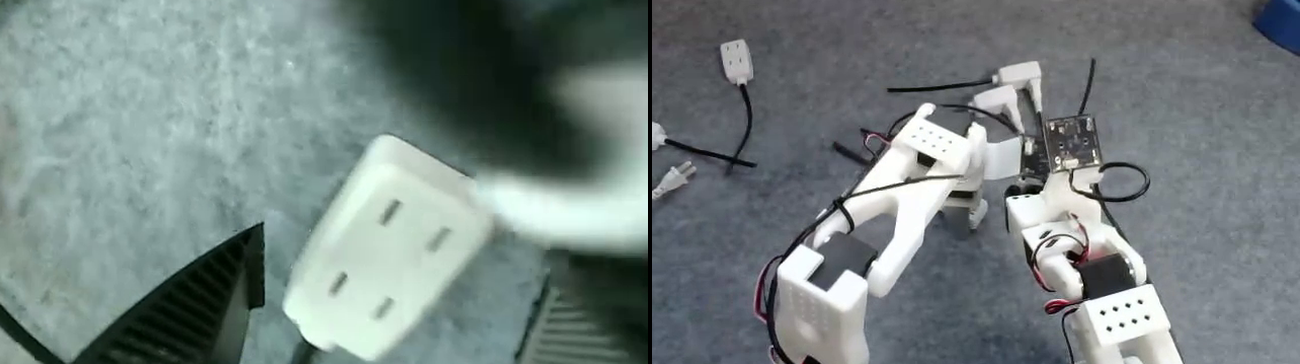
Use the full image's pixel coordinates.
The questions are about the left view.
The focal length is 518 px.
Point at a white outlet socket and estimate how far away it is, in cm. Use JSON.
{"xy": [384, 245], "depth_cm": 11.1}
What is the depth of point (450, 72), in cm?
11.3
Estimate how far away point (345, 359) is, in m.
0.145
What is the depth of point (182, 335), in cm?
9.0
